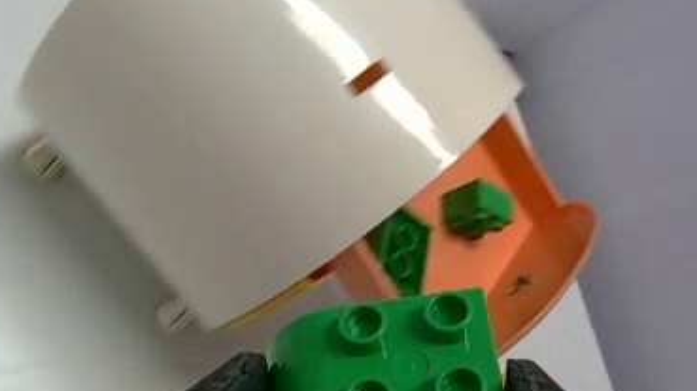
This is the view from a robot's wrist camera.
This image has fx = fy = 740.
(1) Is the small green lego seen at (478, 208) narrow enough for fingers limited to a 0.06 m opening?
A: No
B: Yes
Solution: B
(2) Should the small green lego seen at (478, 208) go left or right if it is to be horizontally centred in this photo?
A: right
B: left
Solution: B
